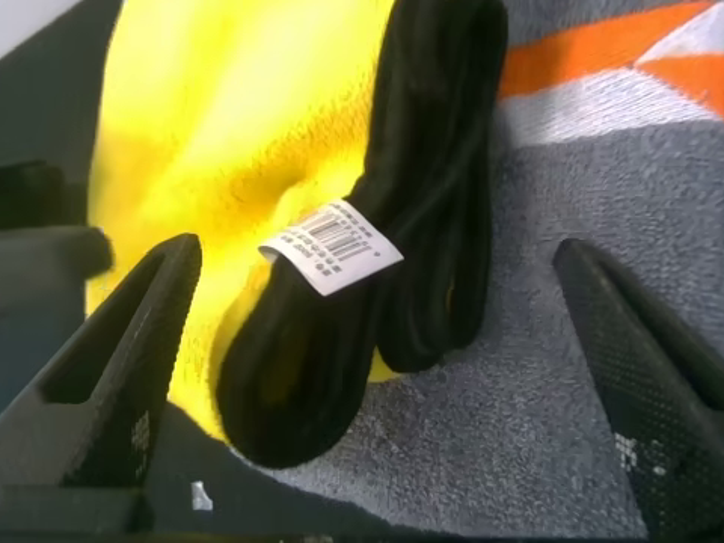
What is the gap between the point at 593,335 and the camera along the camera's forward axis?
0.108 meters

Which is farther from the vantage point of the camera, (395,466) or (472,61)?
(395,466)

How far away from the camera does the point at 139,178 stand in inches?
6.17

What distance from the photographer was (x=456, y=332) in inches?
4.88

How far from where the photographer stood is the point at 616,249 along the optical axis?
0.383 ft

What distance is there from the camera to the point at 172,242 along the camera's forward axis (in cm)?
11.1

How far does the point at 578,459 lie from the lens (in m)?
0.118

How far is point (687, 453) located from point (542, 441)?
4.4 centimetres

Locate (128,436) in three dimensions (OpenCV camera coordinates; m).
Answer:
(-0.039, 0.028, 0.080)

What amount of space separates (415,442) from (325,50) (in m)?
0.107

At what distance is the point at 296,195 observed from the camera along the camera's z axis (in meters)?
0.127

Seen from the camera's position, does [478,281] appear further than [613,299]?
Yes

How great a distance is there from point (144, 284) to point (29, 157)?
1.486 feet

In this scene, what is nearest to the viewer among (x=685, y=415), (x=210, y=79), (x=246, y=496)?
(x=685, y=415)

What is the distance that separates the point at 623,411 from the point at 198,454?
0.684 ft

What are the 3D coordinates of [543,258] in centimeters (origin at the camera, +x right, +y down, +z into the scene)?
(4.6, -0.3, 12.7)

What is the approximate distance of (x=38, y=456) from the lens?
6.5 centimetres
